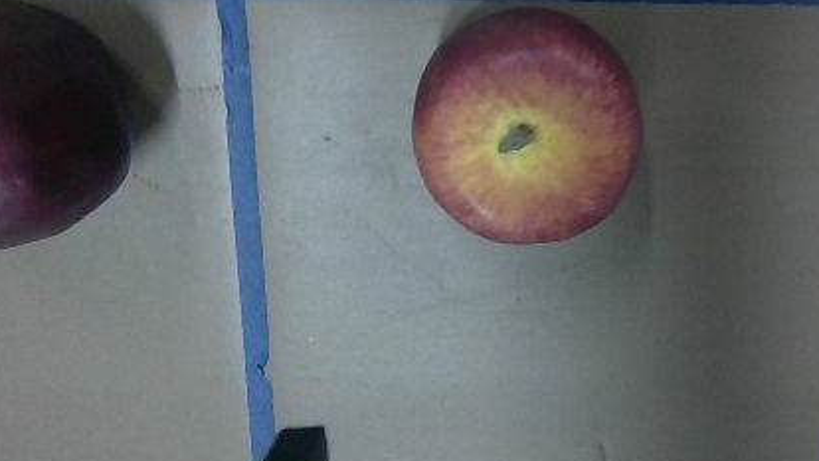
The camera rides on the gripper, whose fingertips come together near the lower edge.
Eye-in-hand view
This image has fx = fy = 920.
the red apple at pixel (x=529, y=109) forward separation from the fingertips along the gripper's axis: 5 in.
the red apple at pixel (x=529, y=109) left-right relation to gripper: Left.
